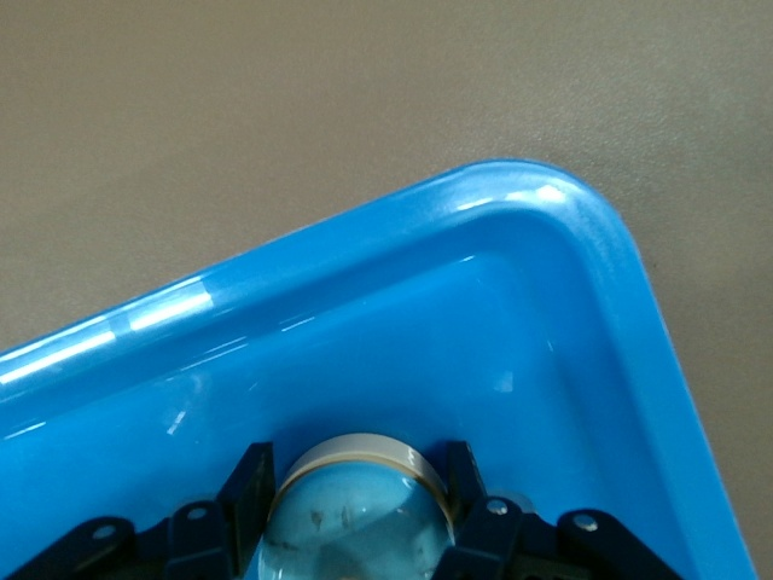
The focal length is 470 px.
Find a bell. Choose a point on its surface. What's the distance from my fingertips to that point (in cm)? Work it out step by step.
Where the fingertips would meet: at (358, 462), depth ≈ 16.4 cm
Bell: at (356, 512), depth ≈ 12.6 cm
Forward = object depth − fingertip depth = 12.6 − 16.4 = -3.8 cm
Right of the fingertips ≈ 0.2 cm
Down from the fingertips ≈ 0.0 cm
Total distance = √(forward² + right² + down²) = √((-3.8)² + 0.2² + 0.0²) = 3.8 cm
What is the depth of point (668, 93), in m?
0.150
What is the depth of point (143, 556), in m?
0.104
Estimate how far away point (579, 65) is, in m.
0.151
